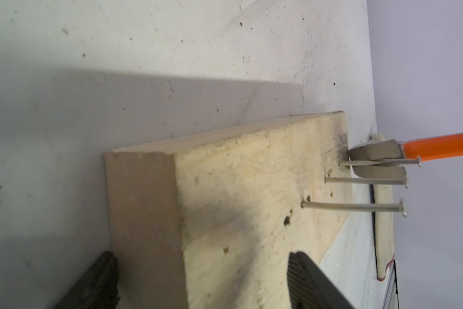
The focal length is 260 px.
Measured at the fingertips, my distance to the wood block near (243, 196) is 2.7 centimeters.
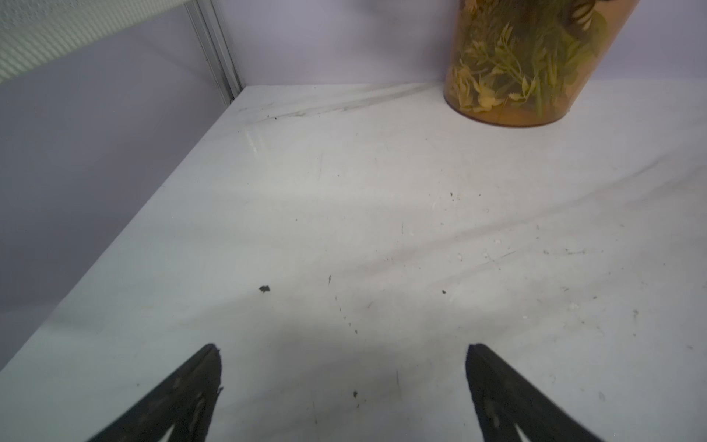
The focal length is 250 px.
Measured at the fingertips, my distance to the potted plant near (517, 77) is 29.0 centimeters.
